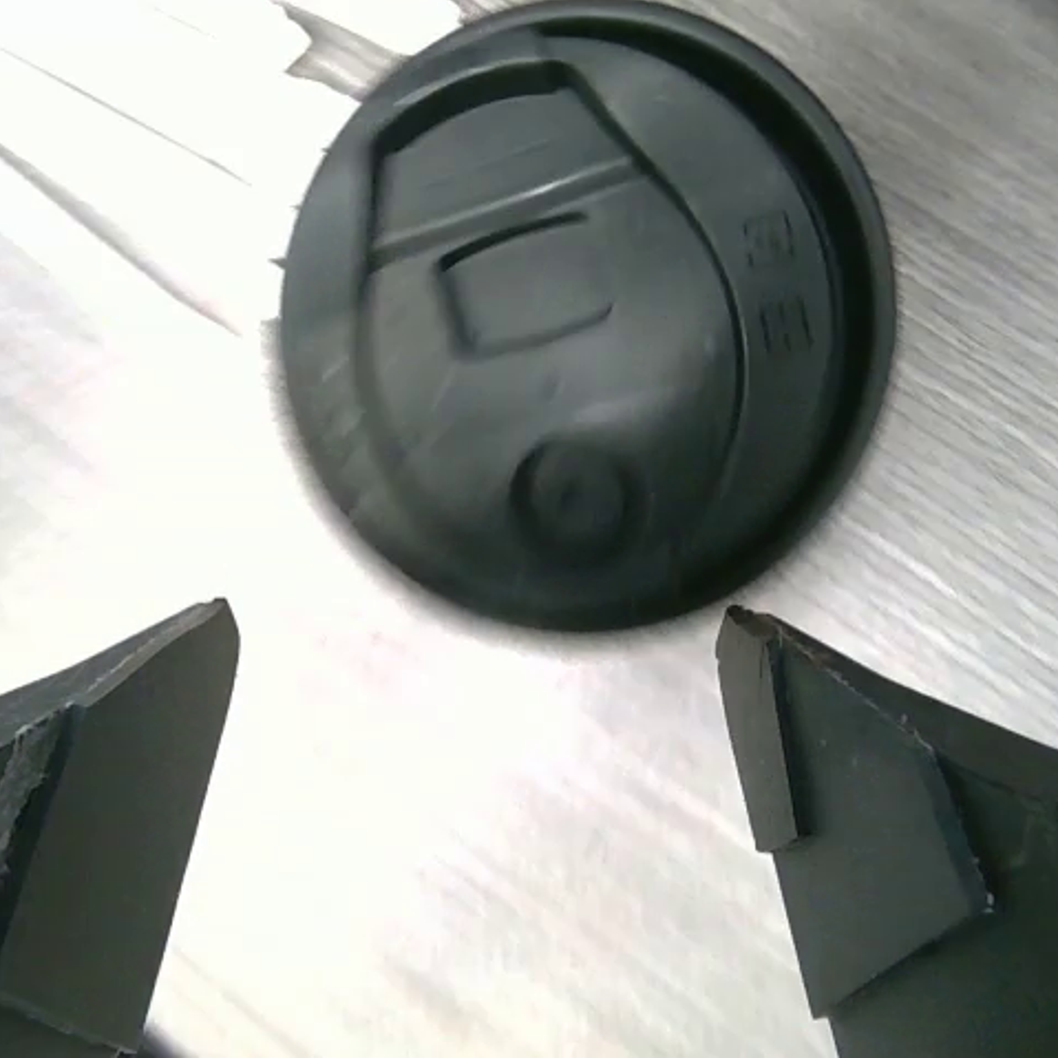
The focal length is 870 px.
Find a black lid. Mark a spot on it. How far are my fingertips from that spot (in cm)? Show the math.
Where the fingertips would meet: pixel (477, 631), depth ≈ 14.9 cm
Black lid: pixel (586, 328), depth ≈ 11.1 cm
Forward = object depth − fingertip depth = 11.1 − 14.9 = -3.8 cm
Right of the fingertips ≈ 1.5 cm
Down from the fingertips ≈ -4.3 cm
Distance = √(forward² + right² + down²) = √((-3.8)² + 1.5² + (-4.3)²) = 5.9 cm
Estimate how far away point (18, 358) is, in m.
0.261
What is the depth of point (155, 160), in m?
0.232
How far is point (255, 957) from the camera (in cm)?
28.5
